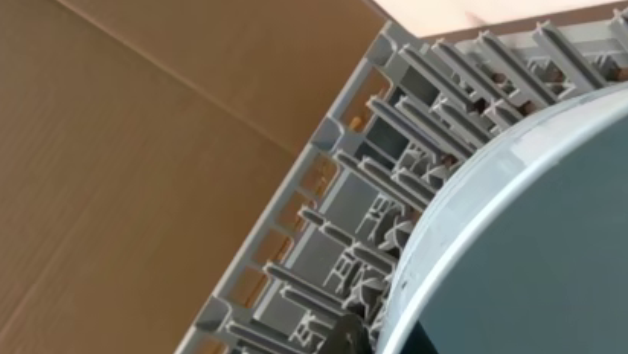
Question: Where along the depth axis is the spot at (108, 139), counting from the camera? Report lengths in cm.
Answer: 56.5

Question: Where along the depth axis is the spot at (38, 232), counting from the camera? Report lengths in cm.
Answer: 56.0

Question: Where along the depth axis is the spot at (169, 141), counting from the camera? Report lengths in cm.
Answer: 58.5

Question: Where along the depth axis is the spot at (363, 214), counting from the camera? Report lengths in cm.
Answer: 47.0

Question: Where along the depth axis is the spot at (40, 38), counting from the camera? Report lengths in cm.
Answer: 53.0

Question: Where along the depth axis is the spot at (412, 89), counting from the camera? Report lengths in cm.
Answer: 46.9

